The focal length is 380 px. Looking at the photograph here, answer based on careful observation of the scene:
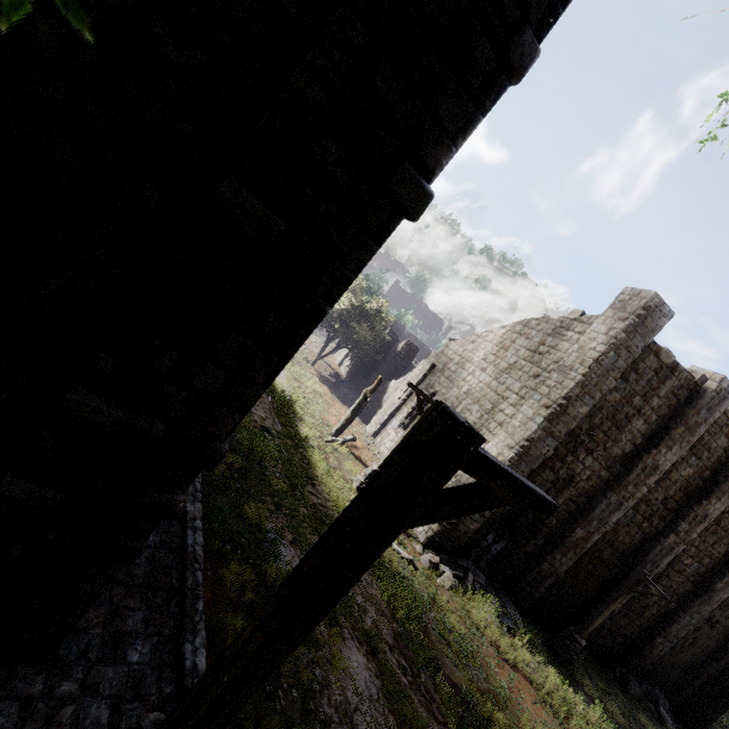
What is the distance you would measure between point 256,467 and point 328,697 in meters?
6.20

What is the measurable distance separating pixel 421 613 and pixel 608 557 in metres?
11.3

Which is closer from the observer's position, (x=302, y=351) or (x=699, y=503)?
(x=699, y=503)

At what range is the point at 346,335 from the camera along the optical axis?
2873 cm

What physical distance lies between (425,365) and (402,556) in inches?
493

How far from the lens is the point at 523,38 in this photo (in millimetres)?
2995

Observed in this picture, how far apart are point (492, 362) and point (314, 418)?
9.24m

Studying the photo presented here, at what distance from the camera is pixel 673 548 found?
56.5 ft

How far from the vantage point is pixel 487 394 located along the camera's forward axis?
17.7m

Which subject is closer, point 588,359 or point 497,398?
point 588,359

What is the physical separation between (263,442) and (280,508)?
10.5 feet

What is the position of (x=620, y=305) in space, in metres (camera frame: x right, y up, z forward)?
(9.24, 2.12, 14.01)

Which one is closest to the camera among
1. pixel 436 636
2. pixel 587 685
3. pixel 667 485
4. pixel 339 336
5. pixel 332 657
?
pixel 332 657

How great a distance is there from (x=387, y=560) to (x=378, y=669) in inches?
153

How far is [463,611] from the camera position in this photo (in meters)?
12.5

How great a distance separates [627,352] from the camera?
13.7 metres

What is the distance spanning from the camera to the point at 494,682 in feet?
34.3

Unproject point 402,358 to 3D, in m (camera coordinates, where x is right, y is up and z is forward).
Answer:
(2.75, 0.44, 28.17)

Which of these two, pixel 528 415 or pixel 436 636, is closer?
pixel 436 636

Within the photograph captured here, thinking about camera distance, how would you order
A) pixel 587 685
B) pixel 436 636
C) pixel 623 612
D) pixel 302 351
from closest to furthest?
pixel 436 636 < pixel 587 685 < pixel 623 612 < pixel 302 351

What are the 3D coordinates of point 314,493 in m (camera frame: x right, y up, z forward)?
(-1.68, -4.26, 12.61)

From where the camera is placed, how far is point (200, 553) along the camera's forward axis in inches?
248

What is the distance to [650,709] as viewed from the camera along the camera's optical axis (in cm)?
1821
